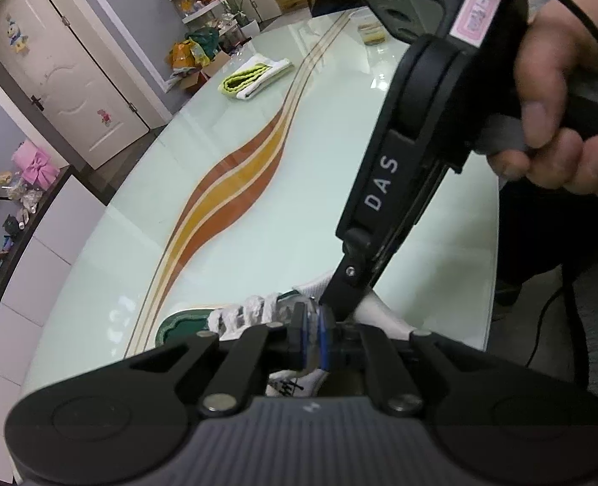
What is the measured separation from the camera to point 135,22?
1679 mm

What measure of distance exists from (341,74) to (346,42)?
153mm

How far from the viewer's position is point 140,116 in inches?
83.69

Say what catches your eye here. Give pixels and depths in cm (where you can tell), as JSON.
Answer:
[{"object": "folded towel", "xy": [255, 77], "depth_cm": 54.0}, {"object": "glass jar", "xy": [371, 28]}]

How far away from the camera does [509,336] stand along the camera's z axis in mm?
577

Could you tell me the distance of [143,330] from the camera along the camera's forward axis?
309mm

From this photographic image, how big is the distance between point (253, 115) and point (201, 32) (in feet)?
7.098

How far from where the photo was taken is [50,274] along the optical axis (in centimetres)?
121.9

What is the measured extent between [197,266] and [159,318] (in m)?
0.071

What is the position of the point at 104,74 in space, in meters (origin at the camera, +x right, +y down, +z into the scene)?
(-1.481, -1.250, 1.786)

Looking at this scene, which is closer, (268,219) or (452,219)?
(452,219)

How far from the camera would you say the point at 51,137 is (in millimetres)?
1937

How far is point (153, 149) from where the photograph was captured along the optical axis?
0.590 meters

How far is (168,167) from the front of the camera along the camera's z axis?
50.5 centimetres

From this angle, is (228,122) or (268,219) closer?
(268,219)

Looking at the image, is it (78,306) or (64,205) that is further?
(64,205)

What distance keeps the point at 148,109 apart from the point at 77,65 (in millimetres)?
750

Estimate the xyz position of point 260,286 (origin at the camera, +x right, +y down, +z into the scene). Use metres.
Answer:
(-0.034, 0.039, 0.277)
